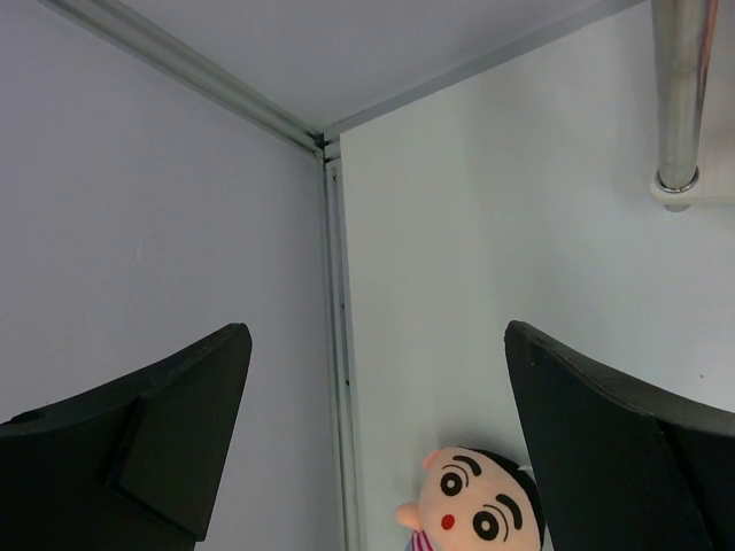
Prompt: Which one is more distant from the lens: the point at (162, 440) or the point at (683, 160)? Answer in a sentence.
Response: Of the point at (162, 440) and the point at (683, 160), the one farther from the camera is the point at (683, 160).

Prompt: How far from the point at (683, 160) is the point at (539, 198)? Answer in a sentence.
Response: The straight-line distance between the point at (539, 198) and the point at (683, 160) is 18.0 cm.

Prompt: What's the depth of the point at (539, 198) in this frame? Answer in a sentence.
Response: From the lens, the point at (539, 198) is about 49.3 cm away.

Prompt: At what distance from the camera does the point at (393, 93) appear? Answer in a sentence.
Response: In this image, the depth of the point at (393, 93) is roughly 63.1 cm.

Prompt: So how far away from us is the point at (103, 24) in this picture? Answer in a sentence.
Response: In camera coordinates, the point at (103, 24) has a depth of 45.0 cm.

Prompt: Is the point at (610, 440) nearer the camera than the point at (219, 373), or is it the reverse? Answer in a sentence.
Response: Between the point at (610, 440) and the point at (219, 373), the lens is nearest to the point at (610, 440).

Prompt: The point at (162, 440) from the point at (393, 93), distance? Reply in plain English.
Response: Straight-line distance, the point at (162, 440) to the point at (393, 93): 61.8 cm.

